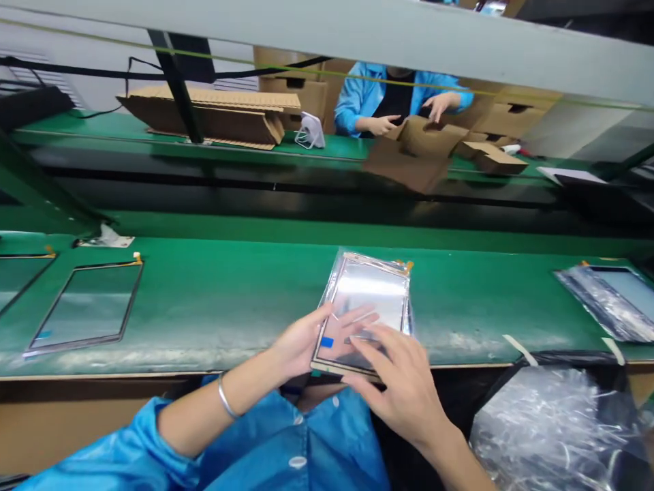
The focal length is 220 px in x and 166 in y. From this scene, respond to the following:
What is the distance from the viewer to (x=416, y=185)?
861 millimetres

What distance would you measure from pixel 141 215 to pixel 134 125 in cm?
65.2

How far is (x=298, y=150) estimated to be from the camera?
3.191 ft

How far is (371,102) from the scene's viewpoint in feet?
3.891

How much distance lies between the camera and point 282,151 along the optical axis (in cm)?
94.7

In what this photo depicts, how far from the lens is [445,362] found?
415 millimetres

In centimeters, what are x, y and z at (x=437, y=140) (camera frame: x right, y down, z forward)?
(44.6, -56.6, 93.4)

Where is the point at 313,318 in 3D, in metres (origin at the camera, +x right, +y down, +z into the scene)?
(-0.017, 0.119, 0.262)

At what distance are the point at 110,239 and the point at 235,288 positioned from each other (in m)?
0.312

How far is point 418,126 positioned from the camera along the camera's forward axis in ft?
3.194

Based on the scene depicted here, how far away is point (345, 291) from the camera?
12.17 inches

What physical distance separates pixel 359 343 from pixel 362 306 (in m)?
0.063

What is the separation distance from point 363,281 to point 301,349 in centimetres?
14.7

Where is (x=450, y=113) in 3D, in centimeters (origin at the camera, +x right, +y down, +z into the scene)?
(62.4, -89.0, 117.0)

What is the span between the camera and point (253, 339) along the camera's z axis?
35.7 cm

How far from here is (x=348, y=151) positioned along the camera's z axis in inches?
46.20
